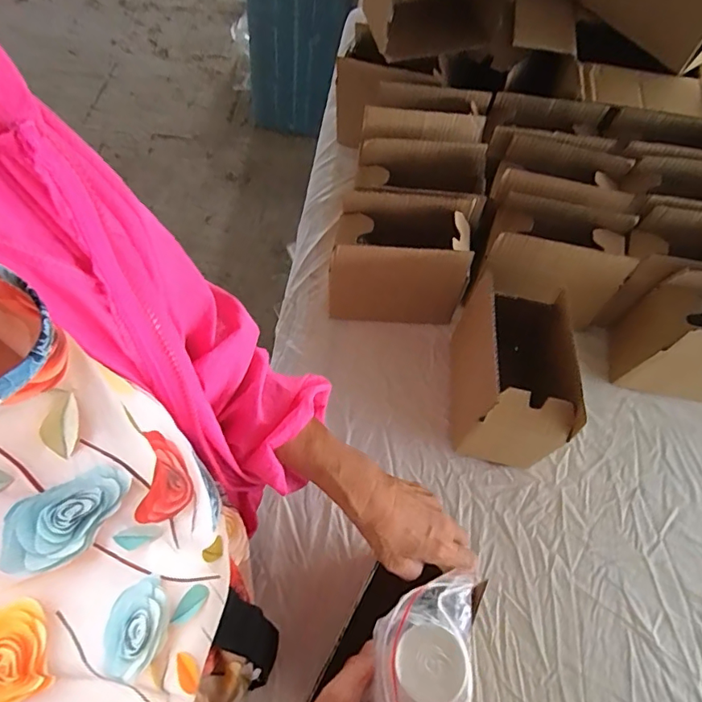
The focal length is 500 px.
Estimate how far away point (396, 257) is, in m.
0.63
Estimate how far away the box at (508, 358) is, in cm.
59.7
